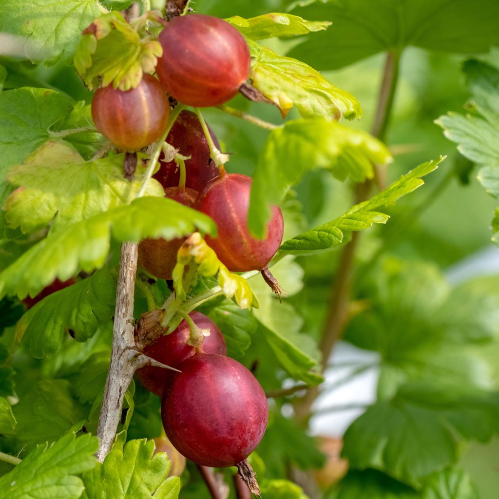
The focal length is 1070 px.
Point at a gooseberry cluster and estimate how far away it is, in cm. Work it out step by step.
Pixel: (141, 119)
Endpoints: (179, 17), (214, 464)
Apparent size = √((214 - 179)² + (464 - 17)²) = 448 px
True size ≈ 7.1 cm
Distance = focal length · true size / apparent size = 1070 · 7.1 / 448 = 17.0 cm
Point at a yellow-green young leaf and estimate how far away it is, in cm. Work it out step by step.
Pixel: (357, 214)
Endpoints: (281, 255), (444, 158)
Apparent size = √((444 - 281)² + (255 - 158)²) = 190 px
True size ≈ 3.3 cm
Distance = focal length · true size / apparent size = 1070 · 3.3 / 190 = 18.6 cm
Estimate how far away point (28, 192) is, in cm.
17.3
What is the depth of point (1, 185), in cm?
17.8
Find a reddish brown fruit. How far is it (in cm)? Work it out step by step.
Pixel: (214, 411)
Endpoints: (199, 354), (229, 465)
Apparent size = √((229 - 199)² + (465 - 354)²) = 115 px
True size ≈ 1.8 cm
Distance = focal length · true size / apparent size = 1070 · 1.8 / 115 = 16.7 cm
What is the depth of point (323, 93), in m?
0.181
